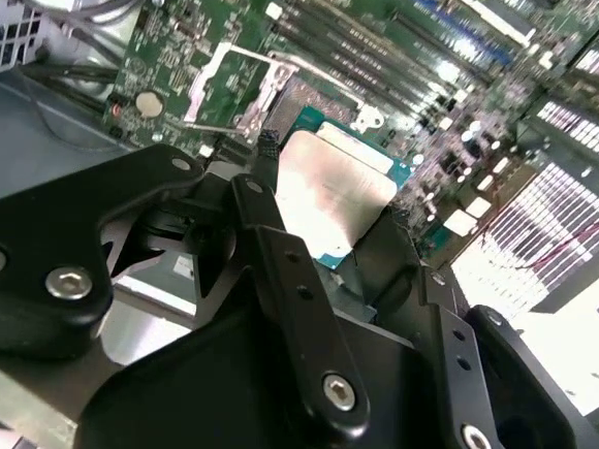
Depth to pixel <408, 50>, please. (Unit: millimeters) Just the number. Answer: 295
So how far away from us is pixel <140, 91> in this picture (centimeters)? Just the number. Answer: 31.1
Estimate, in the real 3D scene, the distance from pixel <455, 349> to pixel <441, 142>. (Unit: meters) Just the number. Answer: 0.275
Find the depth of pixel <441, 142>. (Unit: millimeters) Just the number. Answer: 332
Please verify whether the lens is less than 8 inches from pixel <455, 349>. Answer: Yes
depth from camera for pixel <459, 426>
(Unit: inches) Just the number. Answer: 2.6
